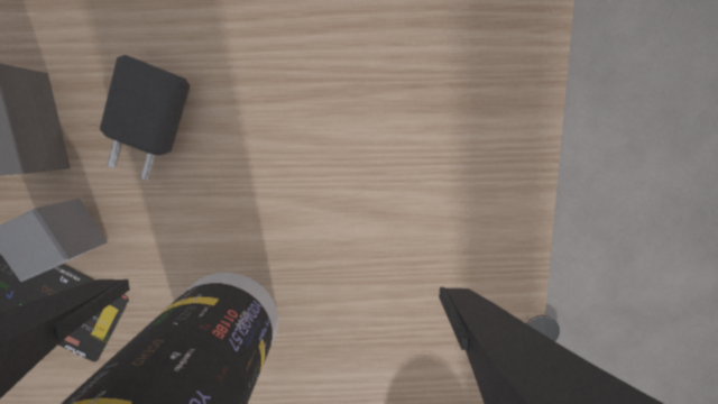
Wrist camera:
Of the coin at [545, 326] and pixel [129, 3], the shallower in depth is pixel [129, 3].
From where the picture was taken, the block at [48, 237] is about 0.171 meters away.
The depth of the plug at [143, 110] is 0.172 meters.
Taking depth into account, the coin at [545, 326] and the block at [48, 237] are 0.290 meters apart.
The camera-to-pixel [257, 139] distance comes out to 0.192 meters.
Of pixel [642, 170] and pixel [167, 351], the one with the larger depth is pixel [642, 170].
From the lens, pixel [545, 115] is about 0.191 meters away.
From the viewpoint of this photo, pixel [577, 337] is 0.221 meters away.
